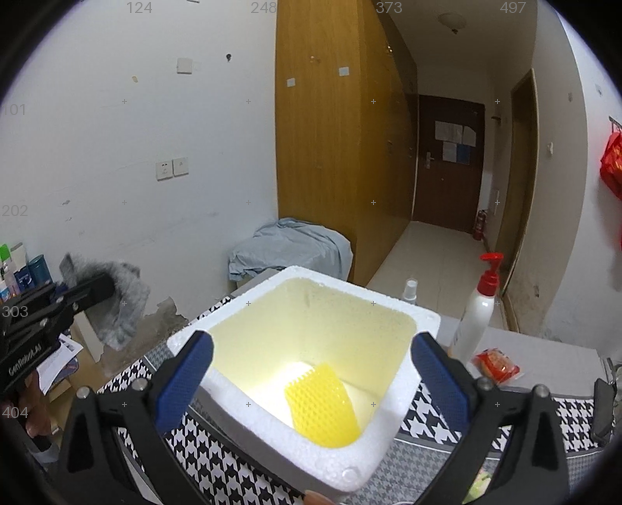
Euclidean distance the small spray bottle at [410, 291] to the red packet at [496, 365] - 21 centimetres
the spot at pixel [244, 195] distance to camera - 133 centimetres
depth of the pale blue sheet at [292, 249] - 130 centimetres
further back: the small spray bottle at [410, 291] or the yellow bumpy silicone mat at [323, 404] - The small spray bottle
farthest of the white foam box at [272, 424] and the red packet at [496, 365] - The red packet
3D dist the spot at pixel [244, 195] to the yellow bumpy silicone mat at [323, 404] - 130 centimetres
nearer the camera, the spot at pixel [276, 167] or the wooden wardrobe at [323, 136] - The wooden wardrobe at [323, 136]
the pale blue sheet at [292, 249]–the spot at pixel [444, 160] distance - 301 centimetres
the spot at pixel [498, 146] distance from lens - 213 centimetres
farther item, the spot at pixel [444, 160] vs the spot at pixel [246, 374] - The spot at pixel [444, 160]
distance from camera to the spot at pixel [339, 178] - 132 centimetres
